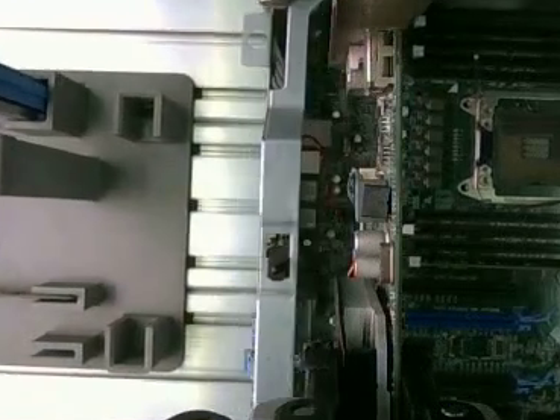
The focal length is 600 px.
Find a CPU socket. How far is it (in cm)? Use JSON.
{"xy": [528, 135], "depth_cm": 39.8}
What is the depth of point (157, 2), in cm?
42.3
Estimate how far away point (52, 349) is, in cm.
39.3
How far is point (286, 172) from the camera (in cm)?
25.1
